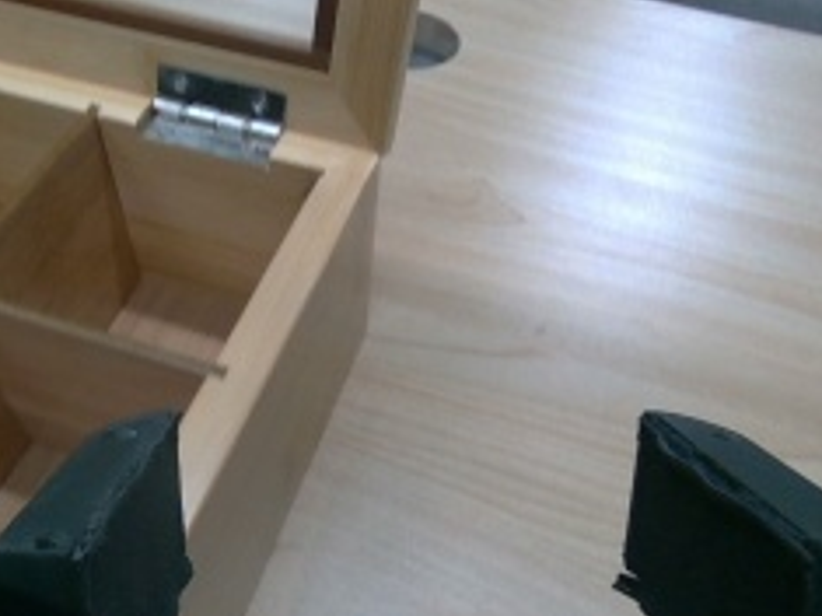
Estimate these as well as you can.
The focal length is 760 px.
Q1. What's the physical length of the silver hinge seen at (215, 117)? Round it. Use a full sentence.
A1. The span of the silver hinge seen at (215, 117) along its longest direction is 4 cm.

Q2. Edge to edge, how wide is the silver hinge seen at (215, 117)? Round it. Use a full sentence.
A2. The physical width of the silver hinge seen at (215, 117) comes out to 2 cm.

